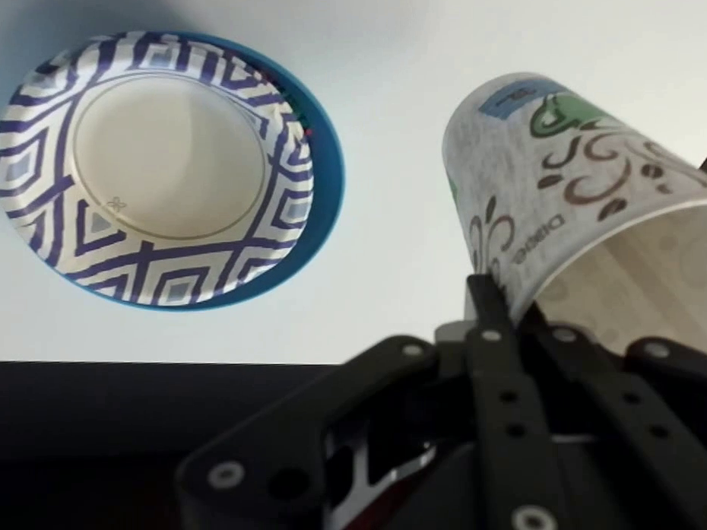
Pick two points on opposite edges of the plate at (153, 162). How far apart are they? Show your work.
Real span: about 15.0 cm
Edges: (39, 256), (282, 91)
Apparent span = sqrt((282 - 39)^2 + (256 - 91)^2) = 294 px
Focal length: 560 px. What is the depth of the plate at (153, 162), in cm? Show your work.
Distance = focal length * real span / apparent span = 560 * 15.0 / 294 = 28.6 cm
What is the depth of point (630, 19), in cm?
39.3
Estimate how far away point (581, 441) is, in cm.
9.6
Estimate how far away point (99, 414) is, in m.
0.78
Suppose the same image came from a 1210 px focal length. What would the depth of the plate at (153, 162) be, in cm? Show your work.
Distance = focal length * real span / apparent span = 1210 * 15.0 / 294 = 61.7 cm
